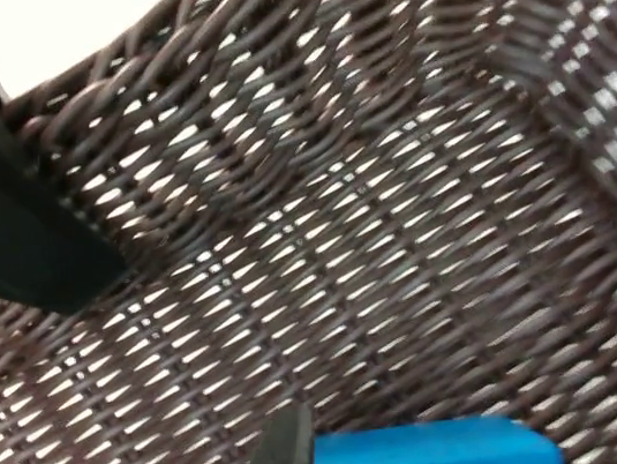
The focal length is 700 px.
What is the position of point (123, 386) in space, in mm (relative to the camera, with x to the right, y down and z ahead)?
(-56, 47, 213)

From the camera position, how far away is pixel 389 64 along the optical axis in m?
0.211

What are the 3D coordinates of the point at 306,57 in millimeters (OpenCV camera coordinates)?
(-1, -47, 192)

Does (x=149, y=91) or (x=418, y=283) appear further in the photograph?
(x=418, y=283)

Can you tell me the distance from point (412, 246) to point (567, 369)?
0.186 ft

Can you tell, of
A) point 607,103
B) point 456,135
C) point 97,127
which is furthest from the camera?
point 456,135

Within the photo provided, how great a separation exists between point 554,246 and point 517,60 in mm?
58

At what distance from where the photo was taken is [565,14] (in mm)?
197

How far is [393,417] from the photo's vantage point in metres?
0.202

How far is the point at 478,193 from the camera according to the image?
0.221 metres

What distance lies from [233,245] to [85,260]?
0.057 meters

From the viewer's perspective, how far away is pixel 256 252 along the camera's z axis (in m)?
0.221

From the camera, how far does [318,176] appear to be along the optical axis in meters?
0.227

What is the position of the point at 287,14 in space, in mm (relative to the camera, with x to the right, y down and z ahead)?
(-5, -54, 178)

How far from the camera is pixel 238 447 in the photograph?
0.665 ft

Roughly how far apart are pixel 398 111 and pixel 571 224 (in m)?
0.063

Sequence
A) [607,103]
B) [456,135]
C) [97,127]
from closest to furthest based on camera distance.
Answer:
[97,127]
[607,103]
[456,135]

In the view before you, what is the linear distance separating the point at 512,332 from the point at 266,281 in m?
0.075

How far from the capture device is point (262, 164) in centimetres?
21.1

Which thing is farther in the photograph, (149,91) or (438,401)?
(438,401)

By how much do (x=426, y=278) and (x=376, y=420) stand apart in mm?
45

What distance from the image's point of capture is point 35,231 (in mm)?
157

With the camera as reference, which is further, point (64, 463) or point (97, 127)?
point (64, 463)
